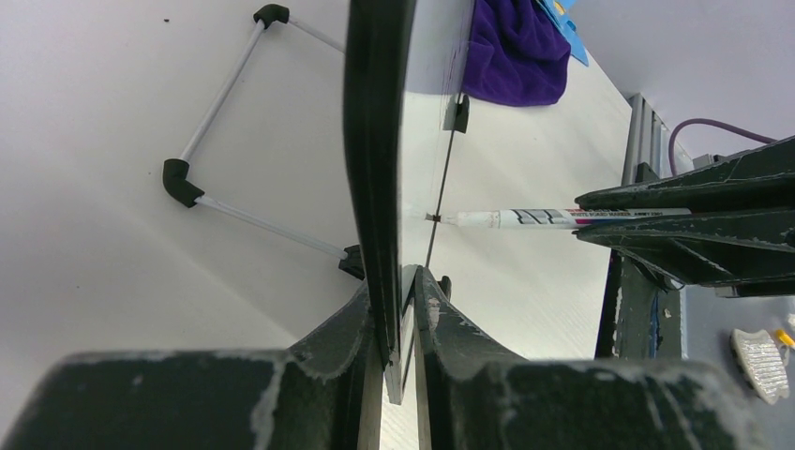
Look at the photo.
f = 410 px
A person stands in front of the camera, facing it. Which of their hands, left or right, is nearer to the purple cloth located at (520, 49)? Left.
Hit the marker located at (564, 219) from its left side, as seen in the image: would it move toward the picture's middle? No.
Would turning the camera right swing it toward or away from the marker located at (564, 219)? Toward.
